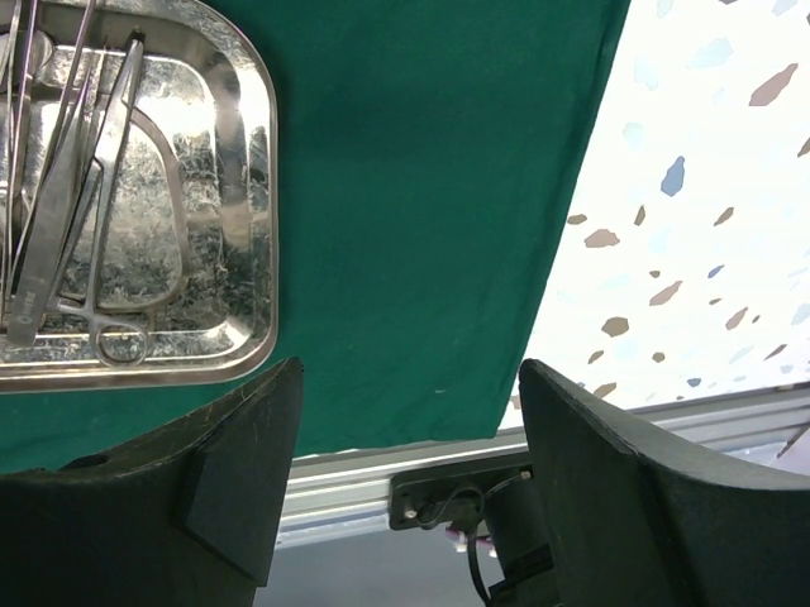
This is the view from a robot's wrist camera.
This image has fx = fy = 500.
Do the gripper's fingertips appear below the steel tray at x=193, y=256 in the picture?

Yes.

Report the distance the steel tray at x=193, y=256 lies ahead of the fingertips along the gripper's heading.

67 millimeters from the fingertips.

